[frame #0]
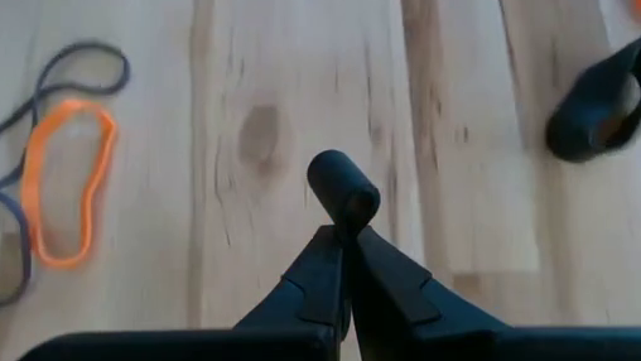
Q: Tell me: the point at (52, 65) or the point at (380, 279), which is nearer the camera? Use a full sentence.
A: Comparing how far the point at (52, 65) and the point at (380, 279) are from the camera, the nearer is the point at (380, 279).
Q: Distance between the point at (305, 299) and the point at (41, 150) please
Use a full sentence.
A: The segment joining the point at (305, 299) and the point at (41, 150) has a length of 16.8 cm.
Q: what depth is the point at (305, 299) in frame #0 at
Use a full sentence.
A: The camera is separated from the point at (305, 299) in frame #0 by 6.6 cm.
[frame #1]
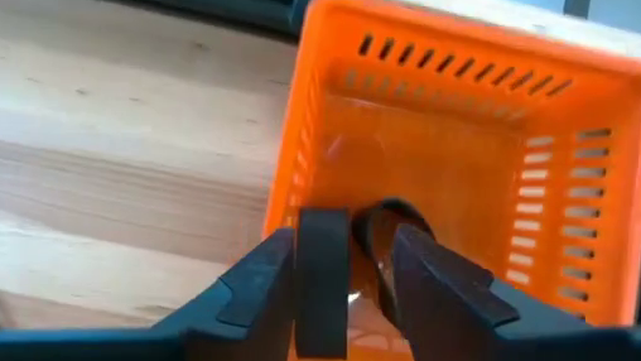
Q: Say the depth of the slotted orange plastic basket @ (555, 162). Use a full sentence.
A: From where the picture was taken, the slotted orange plastic basket @ (555, 162) is about 16.1 cm away.
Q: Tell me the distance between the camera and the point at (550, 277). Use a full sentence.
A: The distance from the camera to the point at (550, 277) comes out to 15.4 cm.
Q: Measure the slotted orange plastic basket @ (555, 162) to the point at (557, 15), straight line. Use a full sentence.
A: The direct distance between the slotted orange plastic basket @ (555, 162) and the point at (557, 15) works out to 7.2 cm.
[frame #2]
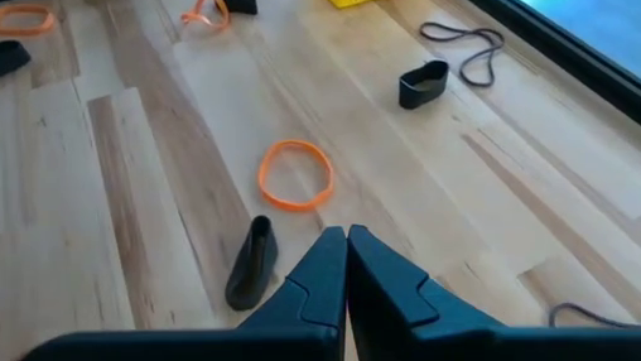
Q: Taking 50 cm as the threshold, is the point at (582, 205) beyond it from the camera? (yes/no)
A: No
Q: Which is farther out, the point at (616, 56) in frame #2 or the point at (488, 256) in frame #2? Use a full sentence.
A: When the point at (616, 56) in frame #2 and the point at (488, 256) in frame #2 are compared by camera distance, the farther is the point at (616, 56) in frame #2.
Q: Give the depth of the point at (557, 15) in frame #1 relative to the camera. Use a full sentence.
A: The range from the camera to the point at (557, 15) in frame #1 is 18.4 cm.
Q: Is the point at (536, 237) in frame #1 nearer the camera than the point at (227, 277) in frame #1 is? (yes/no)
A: No
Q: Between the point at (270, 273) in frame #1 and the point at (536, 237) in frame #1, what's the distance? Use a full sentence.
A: The actual distance between the point at (270, 273) in frame #1 and the point at (536, 237) in frame #1 is close to 13.0 cm.
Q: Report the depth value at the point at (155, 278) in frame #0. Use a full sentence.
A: Seen from the camera, the point at (155, 278) in frame #0 lies at a depth of 16.3 cm.
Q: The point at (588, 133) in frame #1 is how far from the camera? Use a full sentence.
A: The scene depth at the point at (588, 133) in frame #1 is 14.8 cm.
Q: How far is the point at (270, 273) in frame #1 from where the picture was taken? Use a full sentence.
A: Seen from the camera, the point at (270, 273) in frame #1 lies at a depth of 7.5 cm.
